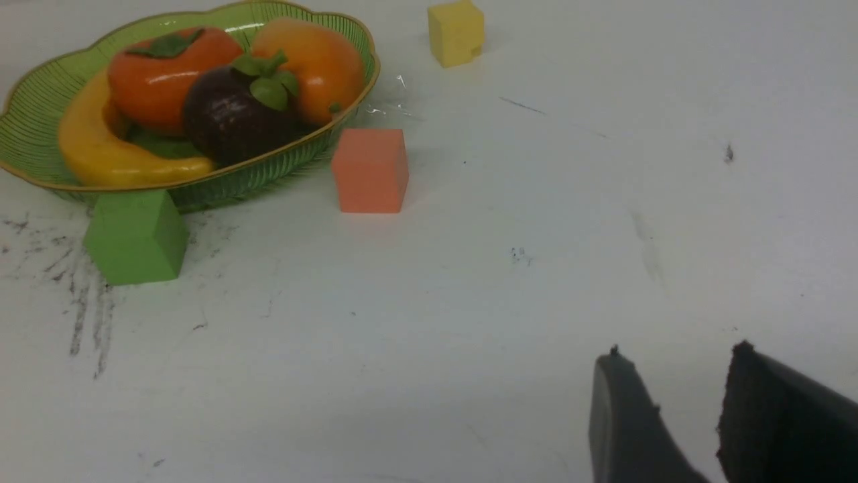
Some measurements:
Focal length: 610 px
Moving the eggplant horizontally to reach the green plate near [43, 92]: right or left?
left
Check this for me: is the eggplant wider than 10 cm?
no
